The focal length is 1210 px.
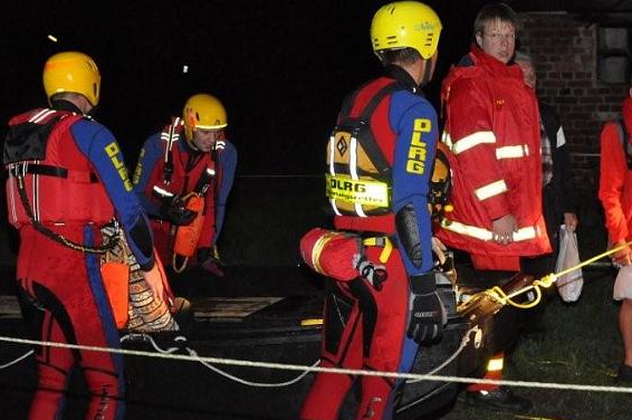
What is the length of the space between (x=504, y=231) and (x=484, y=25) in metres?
1.09

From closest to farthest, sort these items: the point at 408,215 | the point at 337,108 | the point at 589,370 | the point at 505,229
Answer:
the point at 408,215 < the point at 505,229 < the point at 589,370 < the point at 337,108

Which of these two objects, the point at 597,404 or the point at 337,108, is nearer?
the point at 597,404

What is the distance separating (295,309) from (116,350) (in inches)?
72.0

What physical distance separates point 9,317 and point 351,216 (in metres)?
2.25

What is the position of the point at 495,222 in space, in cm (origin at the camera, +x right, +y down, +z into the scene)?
(91, 7, 615)

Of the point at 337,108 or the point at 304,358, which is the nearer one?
the point at 304,358

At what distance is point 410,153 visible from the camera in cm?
470

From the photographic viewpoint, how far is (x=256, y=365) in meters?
4.75

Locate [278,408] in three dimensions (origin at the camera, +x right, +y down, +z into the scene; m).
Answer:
(-0.16, 0.85, 5.18)

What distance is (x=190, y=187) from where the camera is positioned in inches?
314

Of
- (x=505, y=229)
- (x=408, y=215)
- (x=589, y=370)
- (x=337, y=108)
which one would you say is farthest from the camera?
(x=337, y=108)

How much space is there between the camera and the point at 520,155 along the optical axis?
6.22 meters

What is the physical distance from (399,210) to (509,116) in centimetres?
170

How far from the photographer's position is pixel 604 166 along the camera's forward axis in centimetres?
725

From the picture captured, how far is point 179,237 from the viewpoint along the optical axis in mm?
7920

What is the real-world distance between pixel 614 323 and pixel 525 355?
112 centimetres

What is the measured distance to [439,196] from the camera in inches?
213

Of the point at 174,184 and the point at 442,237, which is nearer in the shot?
the point at 442,237

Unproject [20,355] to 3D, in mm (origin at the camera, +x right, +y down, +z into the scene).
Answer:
(-1336, 659, 5420)

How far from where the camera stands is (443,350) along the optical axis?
5.09 meters

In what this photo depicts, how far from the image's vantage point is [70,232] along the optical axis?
515 centimetres

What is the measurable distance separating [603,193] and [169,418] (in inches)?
127
